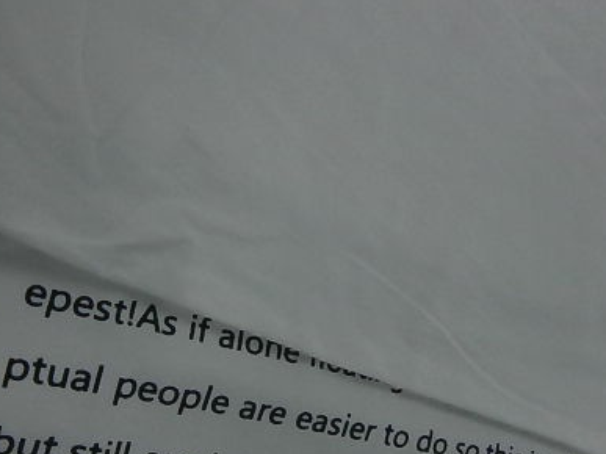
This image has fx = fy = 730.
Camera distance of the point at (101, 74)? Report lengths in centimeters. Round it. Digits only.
24

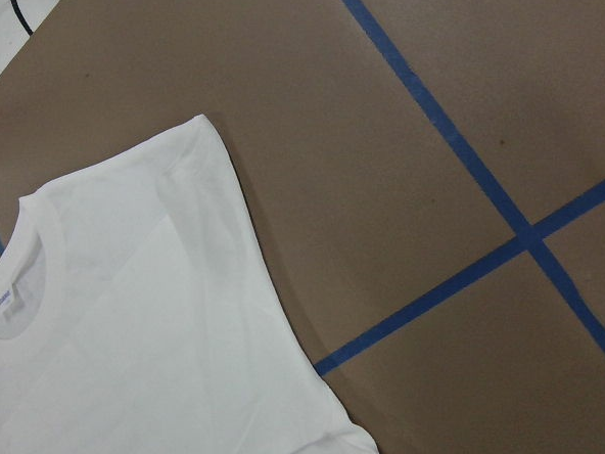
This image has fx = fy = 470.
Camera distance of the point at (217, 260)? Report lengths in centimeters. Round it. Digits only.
37

